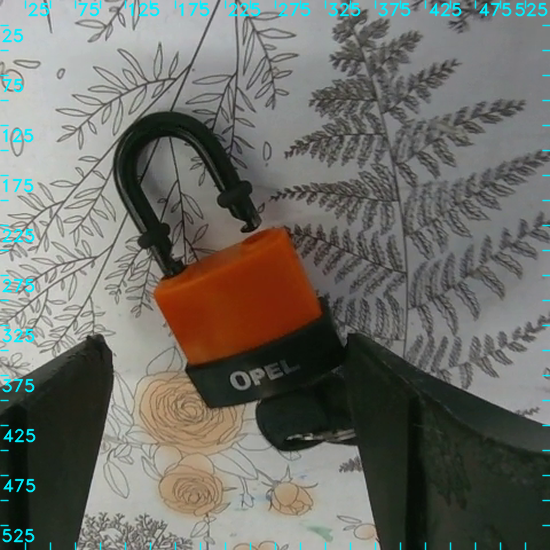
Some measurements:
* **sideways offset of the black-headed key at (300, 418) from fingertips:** right: 23 mm
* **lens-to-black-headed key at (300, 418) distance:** 155 mm
